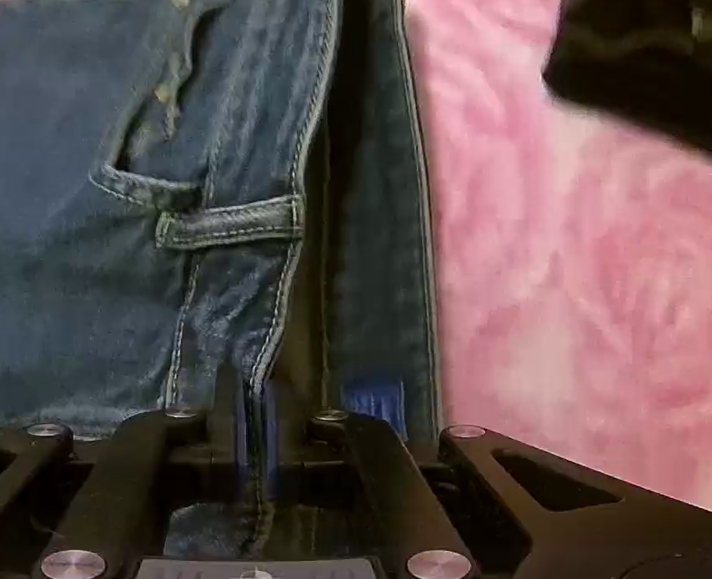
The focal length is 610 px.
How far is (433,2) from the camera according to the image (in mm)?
245

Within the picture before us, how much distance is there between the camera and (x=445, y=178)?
0.218 meters

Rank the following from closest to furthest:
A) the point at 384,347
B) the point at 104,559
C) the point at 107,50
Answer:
1. the point at 104,559
2. the point at 384,347
3. the point at 107,50

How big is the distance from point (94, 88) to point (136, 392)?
14.6cm

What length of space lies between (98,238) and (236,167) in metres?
0.063

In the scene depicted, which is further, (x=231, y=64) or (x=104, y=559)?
(x=231, y=64)

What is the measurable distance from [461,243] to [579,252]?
0.041 metres

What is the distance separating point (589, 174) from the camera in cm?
20.8

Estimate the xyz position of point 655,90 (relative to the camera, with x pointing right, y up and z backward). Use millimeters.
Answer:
(113, 68, -202)

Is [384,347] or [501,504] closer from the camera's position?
[501,504]

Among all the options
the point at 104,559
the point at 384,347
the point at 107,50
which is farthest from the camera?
the point at 107,50

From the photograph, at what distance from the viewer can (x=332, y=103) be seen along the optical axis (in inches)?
8.82

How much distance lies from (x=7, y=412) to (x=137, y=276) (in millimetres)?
80

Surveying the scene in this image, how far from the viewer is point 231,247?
0.211 metres

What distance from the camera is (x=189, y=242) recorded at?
8.51 inches

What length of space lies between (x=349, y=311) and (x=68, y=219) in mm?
122

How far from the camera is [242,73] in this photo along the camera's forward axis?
232 millimetres

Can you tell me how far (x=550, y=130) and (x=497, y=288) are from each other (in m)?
0.063

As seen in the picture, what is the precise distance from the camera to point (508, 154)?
217 millimetres

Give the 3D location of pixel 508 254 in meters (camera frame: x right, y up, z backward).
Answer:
(0.051, 0.011, -0.206)

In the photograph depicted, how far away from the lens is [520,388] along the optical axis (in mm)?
191

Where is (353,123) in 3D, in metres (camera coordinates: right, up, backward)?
(0.000, 0.060, -0.222)

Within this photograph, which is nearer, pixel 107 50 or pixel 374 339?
pixel 374 339
